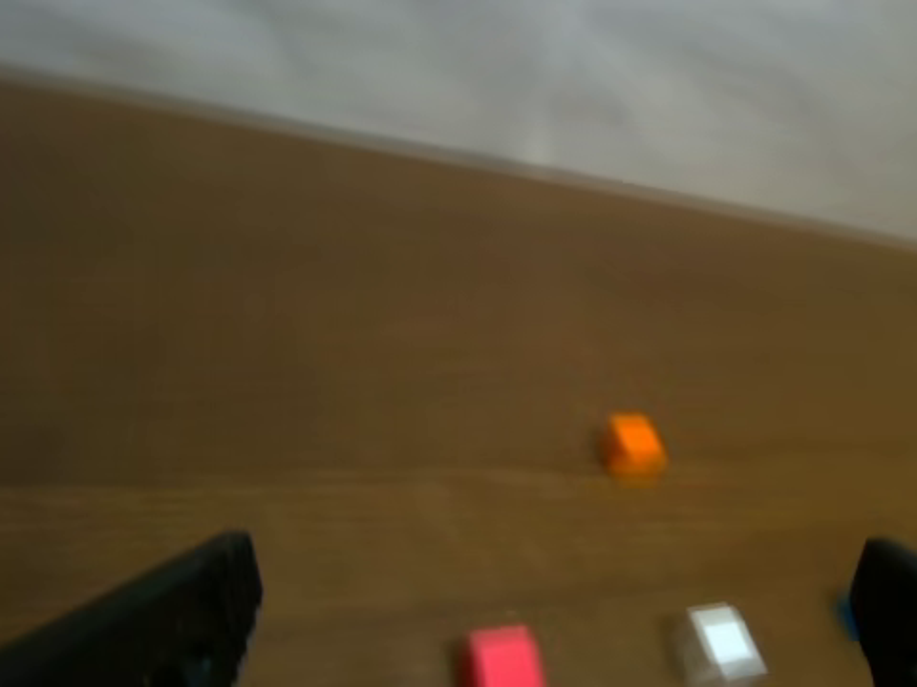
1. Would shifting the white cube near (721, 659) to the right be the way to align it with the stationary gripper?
no
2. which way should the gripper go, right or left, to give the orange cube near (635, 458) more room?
left
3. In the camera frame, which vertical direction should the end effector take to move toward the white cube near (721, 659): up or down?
down
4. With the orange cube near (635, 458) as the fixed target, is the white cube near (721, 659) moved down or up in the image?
up
